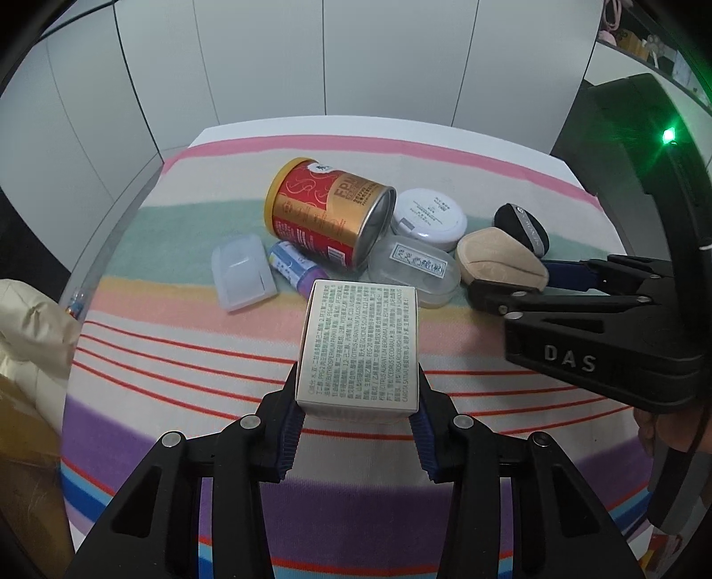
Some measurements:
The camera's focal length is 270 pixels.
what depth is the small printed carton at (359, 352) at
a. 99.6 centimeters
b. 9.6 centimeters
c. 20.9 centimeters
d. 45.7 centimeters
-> b
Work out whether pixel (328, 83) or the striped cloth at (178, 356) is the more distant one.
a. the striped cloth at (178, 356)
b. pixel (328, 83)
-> b
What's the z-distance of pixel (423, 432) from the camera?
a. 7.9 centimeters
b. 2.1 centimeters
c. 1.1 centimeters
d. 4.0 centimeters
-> a
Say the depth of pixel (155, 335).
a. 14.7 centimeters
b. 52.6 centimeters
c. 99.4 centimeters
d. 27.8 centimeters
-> a
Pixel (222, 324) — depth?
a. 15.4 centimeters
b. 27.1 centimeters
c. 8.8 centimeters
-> a
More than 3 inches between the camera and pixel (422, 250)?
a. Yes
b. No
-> a
